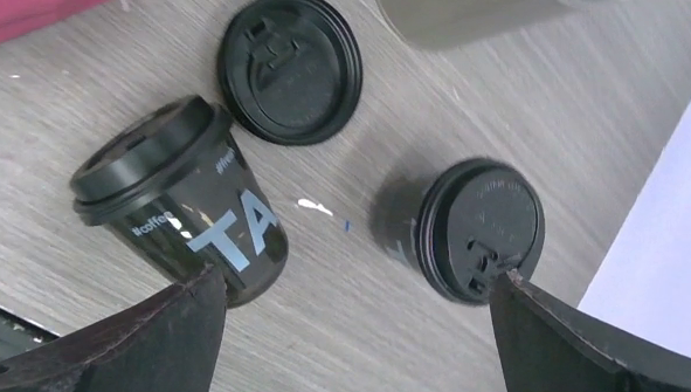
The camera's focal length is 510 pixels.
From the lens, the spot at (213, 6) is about 31.5cm away.
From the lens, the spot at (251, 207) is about 25.4cm away.
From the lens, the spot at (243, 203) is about 25.0cm away.
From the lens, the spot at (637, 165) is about 50.3cm away.
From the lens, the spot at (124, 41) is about 29.6cm away.
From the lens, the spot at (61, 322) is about 29.3cm away.
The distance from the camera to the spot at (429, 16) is 33.4cm.
